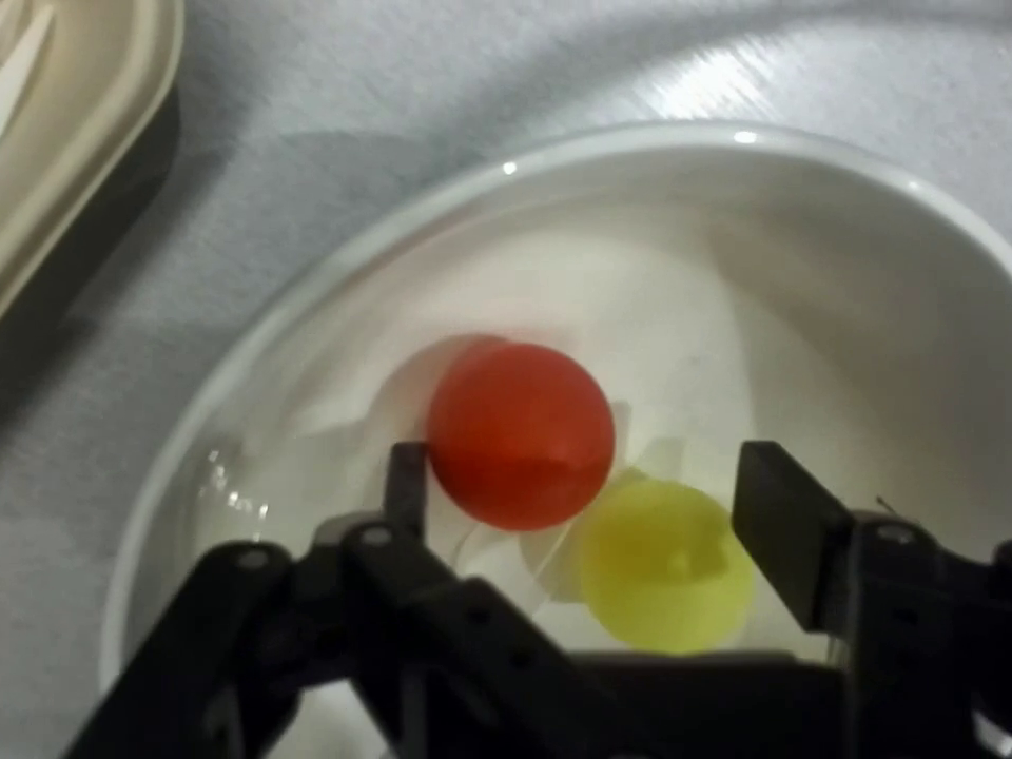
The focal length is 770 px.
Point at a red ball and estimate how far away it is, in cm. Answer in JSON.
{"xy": [518, 417], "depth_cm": 15.3}
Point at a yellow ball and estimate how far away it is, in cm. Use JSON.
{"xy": [663, 560], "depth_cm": 17.2}
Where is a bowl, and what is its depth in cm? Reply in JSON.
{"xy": [790, 304], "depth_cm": 16.0}
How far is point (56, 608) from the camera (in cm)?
19.4
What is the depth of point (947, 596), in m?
0.100
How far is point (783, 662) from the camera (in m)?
0.096
